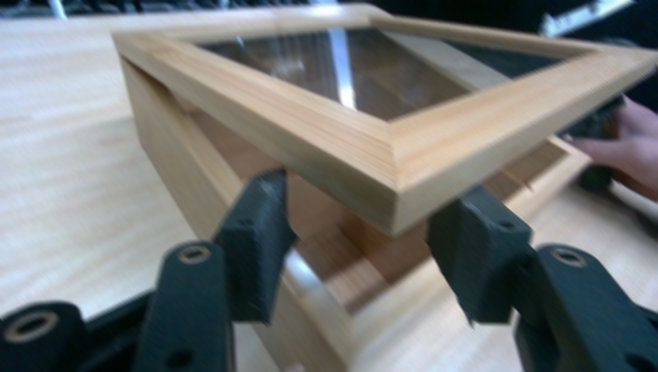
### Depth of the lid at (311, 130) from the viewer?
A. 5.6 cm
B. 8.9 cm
B.

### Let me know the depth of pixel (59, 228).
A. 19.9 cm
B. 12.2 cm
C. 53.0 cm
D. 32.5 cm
A.

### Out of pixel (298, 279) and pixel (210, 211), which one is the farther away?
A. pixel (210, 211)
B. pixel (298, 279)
A.

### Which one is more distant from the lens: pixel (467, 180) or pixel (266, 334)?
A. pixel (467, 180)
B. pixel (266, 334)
B.

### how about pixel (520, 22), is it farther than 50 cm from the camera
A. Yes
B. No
A.

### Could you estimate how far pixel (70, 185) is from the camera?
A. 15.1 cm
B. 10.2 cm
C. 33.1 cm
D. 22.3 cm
D.

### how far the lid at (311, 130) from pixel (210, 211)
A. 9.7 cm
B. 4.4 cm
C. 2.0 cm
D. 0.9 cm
A.

